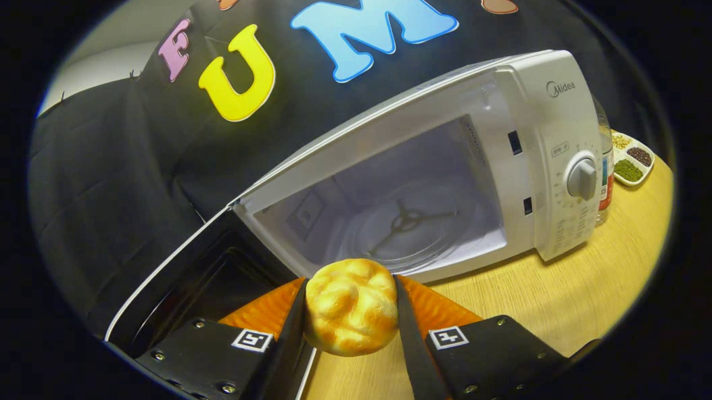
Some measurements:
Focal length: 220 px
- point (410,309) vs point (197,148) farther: point (197,148)
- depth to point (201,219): 82.2 centimeters
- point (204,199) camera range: 76.6 centimeters
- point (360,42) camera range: 39.6 centimeters
